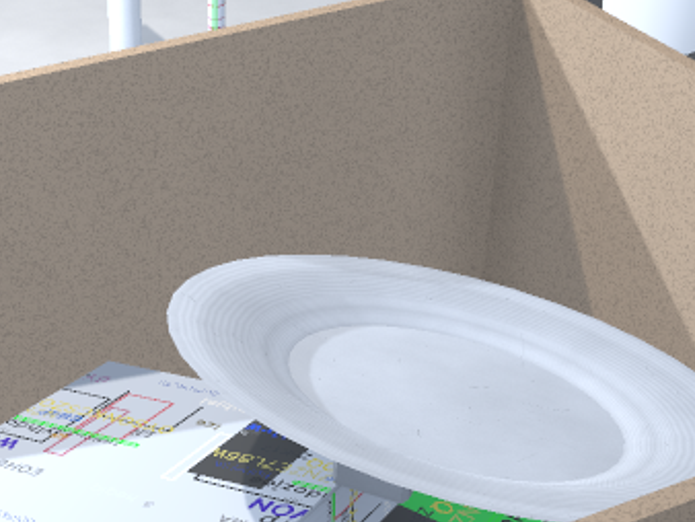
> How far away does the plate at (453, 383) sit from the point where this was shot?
Roughly 50.2 cm.
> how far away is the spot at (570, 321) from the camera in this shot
Roughly 56.2 cm.
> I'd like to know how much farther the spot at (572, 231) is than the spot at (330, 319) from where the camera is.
Roughly 12.3 cm.
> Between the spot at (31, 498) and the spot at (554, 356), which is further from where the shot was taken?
The spot at (554, 356).
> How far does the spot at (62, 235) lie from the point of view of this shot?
Roughly 58.6 cm.
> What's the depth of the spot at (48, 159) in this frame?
Roughly 56.6 cm.
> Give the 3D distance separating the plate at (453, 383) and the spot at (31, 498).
Roughly 14.5 cm.
